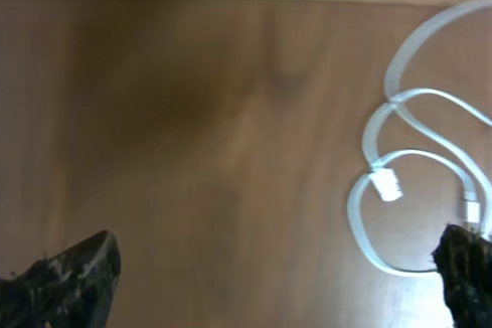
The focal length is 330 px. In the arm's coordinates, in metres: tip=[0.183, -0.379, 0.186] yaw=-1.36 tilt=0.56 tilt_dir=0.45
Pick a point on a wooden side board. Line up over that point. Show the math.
Wooden side board: pixel (161, 115)
Spot straight below the gripper: (306, 210)
Offset right in the image ≈ -0.138 m
Offset up in the image ≈ 0.088 m
Image right, in the arm's axes = (cos(yaw), sin(yaw)) = (cos(-1.36), sin(-1.36)) = (0.209, -0.978)
Image up, in the arm's axes = (-sin(yaw), cos(yaw)) = (0.978, 0.209)
Move = offset right × image right + offset up × image up = -0.138 × (0.209, -0.978) + 0.088 × (0.978, 0.209) = (0.057, 0.153) m
Goal = tip + move = (0.183, -0.379) + (0.057, 0.153) = (0.240, -0.226) m
Length of the move = √(0.057² + 0.153²) = 0.163 m
Lined up to begin with (within 0.02 m)? 0.163 ≥ 0.02, so no
